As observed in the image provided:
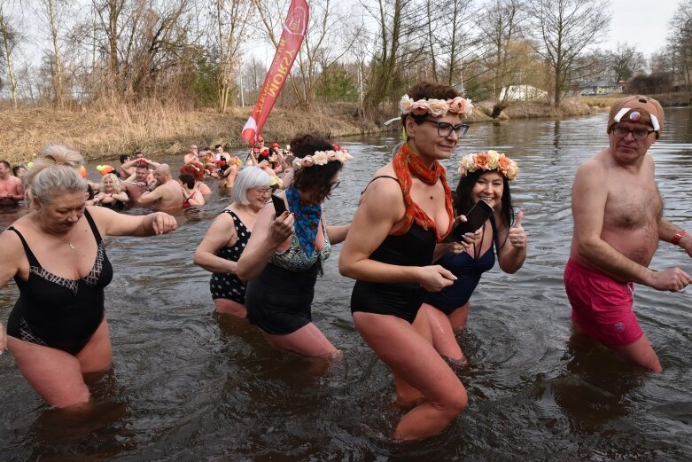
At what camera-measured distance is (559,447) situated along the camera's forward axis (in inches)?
129

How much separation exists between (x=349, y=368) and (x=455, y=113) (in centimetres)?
236

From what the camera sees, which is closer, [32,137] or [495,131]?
[32,137]

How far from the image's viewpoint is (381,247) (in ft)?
9.43

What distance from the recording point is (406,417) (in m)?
3.18

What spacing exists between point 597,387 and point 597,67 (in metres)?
56.2

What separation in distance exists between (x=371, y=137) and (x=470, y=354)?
30.5 metres

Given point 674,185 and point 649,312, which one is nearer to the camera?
point 649,312

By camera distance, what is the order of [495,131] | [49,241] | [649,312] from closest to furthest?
[49,241] → [649,312] → [495,131]

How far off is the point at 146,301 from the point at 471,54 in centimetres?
3765

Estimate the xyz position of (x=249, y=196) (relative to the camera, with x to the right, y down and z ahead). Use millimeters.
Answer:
(-839, -300, 4789)

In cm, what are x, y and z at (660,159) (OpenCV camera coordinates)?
(937, -214, 1642)

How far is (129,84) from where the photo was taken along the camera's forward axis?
2814cm

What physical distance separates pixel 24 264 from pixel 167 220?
0.85 metres

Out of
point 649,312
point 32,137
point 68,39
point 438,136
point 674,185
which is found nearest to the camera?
point 438,136

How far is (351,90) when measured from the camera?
4688 cm

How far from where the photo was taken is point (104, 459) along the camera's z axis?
10.8ft

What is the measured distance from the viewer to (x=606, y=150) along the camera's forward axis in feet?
12.7

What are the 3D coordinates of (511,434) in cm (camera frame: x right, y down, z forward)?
(104, 127, 346)

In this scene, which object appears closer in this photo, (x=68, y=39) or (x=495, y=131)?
(x=68, y=39)

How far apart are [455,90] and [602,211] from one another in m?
1.45

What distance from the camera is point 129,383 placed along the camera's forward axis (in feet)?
14.0

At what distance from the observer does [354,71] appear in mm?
47156
